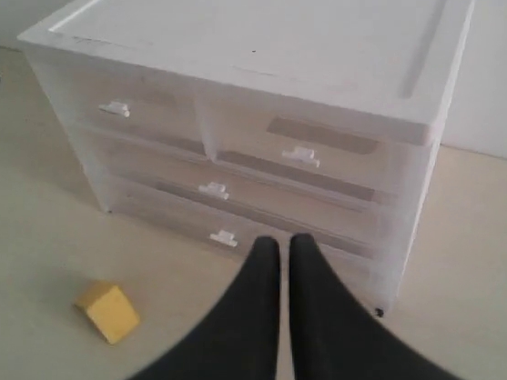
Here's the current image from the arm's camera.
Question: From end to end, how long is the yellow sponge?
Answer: Approx. 0.058 m

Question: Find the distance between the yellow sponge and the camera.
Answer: Approx. 0.410 m

